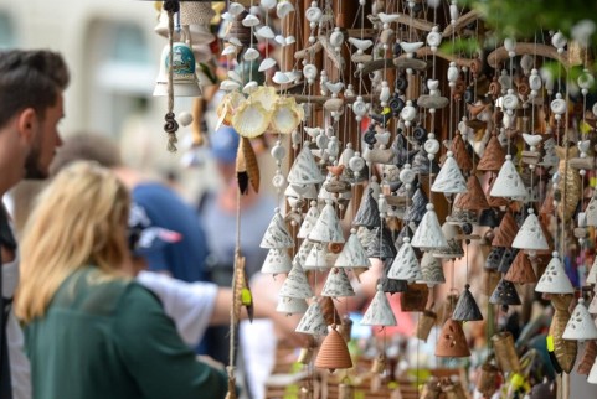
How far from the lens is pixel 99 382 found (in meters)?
8.16

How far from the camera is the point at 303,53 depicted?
5.81 metres

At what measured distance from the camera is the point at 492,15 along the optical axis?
3177mm

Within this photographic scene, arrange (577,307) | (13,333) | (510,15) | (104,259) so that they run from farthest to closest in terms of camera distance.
(104,259) > (13,333) > (577,307) > (510,15)

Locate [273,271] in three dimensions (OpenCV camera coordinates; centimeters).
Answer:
(-5, 15, 575)

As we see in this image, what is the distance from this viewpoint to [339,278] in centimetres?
554

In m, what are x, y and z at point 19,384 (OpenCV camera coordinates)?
(-0.67, 0.45, 6.84)

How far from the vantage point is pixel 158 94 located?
227 inches

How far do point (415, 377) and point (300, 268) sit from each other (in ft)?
7.81

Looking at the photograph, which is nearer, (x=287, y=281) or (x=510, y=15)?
(x=510, y=15)

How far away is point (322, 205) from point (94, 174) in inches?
117

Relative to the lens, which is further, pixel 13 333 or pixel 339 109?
pixel 13 333

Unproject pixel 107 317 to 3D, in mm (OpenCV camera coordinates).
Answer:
(-547, 339, 8146)

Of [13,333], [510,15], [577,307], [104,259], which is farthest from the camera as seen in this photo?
[104,259]

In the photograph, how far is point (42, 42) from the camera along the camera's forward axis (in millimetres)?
25369

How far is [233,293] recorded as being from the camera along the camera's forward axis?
6.15 meters

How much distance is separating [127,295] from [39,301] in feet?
1.01

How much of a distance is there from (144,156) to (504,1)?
13077 millimetres

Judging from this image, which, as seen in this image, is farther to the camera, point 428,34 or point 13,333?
point 13,333

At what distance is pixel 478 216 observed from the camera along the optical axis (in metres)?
5.76

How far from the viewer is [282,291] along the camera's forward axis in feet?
18.8

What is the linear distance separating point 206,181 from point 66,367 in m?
15.0

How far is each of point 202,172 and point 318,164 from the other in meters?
17.5
